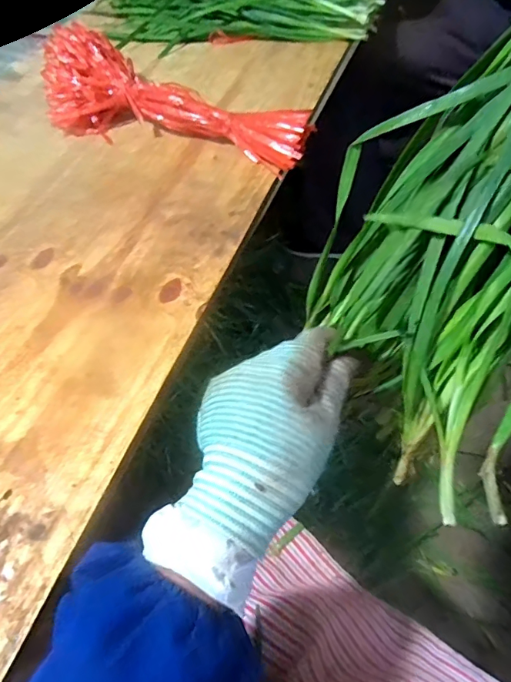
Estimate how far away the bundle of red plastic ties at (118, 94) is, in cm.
51.1
